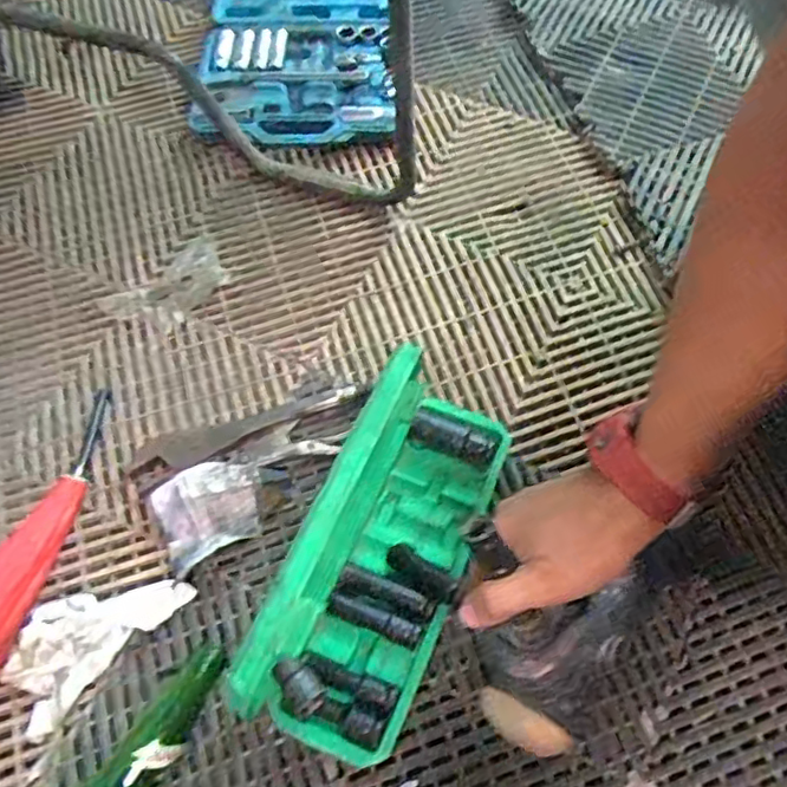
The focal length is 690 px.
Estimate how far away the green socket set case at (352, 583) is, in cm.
52.9
